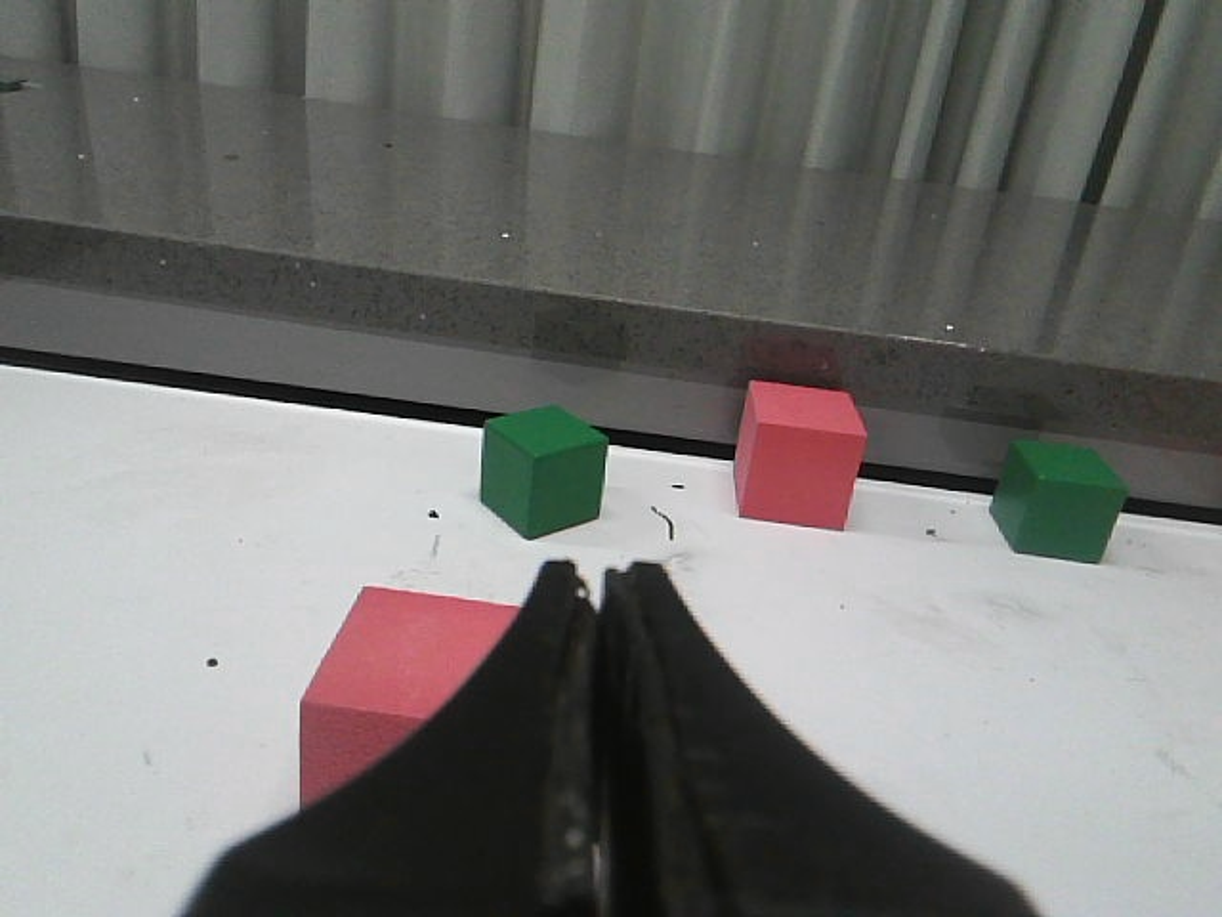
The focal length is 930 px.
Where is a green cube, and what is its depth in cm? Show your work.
Pixel: (545, 472)
Edges: (541, 536), (546, 408)
Size in the image = sqrt((546 - 541)^2 + (536 - 408)^2) = 128 px
Physical size ≈ 6.8 cm
Depth = focal length * physical size / size in the image = 930 * 6.8 / 128 = 49.4 cm
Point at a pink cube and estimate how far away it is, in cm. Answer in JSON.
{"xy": [392, 677], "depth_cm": 28.9}
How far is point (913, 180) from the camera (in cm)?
114.1
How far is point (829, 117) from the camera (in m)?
1.118
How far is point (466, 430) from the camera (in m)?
0.585
